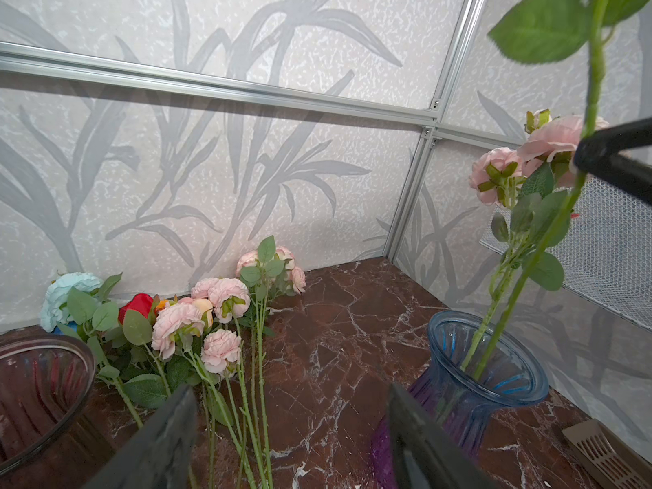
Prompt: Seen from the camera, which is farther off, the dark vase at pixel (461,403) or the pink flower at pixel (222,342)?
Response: pink flower

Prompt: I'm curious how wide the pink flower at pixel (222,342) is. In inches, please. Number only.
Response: 2.2

